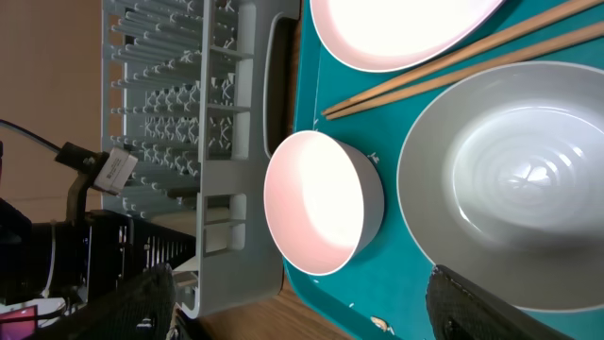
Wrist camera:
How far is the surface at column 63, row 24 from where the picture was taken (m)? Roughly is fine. 0.71 m
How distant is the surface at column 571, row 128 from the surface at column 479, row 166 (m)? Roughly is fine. 0.05 m
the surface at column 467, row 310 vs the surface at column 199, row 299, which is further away the surface at column 199, row 299
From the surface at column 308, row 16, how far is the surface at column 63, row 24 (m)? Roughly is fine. 0.72 m
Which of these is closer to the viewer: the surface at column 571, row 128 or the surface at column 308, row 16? the surface at column 571, row 128
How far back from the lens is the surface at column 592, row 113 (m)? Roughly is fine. 0.16 m
